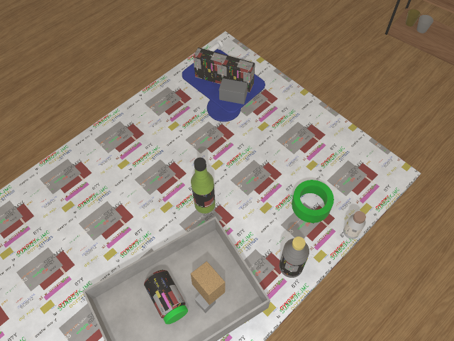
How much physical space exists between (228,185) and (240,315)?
0.373 meters

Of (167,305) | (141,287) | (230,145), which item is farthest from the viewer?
(230,145)

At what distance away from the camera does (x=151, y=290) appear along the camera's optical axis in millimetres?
1142

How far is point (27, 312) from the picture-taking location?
46.40 inches

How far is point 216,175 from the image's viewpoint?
1.373 meters

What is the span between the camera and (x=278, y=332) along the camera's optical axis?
193.4cm

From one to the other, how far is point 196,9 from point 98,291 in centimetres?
220.1

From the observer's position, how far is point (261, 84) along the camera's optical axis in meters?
1.363

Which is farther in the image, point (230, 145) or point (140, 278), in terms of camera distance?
point (230, 145)

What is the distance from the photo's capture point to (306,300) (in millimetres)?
1999

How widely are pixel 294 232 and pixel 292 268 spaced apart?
0.495 feet

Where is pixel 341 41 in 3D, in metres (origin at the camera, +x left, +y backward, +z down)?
(-0.689, -2.768, -0.774)

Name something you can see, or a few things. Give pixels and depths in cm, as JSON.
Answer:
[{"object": "bottle", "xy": [355, 225], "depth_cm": 120.2}, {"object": "jar", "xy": [165, 296], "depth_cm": 112.3}]

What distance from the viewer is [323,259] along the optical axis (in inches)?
48.80

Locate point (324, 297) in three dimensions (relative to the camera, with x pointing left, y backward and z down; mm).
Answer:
(-425, -2006, 551)

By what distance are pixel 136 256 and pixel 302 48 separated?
1906mm

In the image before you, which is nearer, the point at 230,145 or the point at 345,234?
the point at 345,234

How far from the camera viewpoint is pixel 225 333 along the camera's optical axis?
112.4cm
